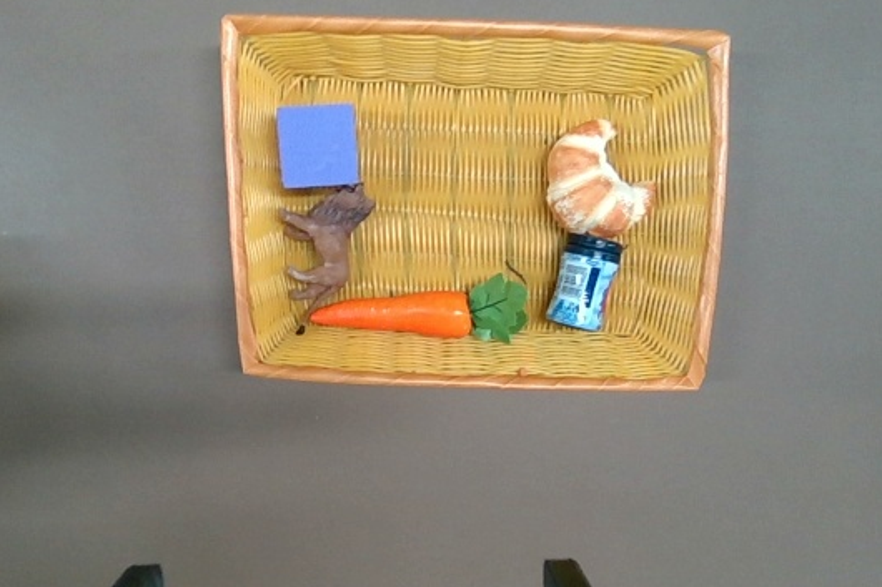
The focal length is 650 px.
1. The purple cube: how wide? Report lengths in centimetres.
6.2 cm
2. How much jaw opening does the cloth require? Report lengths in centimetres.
No cloth in view, so I can't say.
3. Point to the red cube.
This photo doesn't show any red cube.
